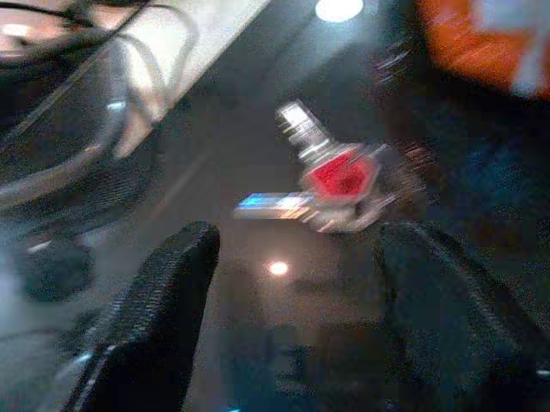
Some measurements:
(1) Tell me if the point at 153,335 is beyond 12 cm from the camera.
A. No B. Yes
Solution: A. No
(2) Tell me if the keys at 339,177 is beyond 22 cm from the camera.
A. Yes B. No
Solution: B. No
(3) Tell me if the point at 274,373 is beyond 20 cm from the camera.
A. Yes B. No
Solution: B. No
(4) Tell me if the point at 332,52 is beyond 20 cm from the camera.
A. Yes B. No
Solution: B. No
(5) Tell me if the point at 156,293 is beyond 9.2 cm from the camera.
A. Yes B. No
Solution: B. No
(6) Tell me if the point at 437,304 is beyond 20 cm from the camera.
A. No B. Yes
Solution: A. No
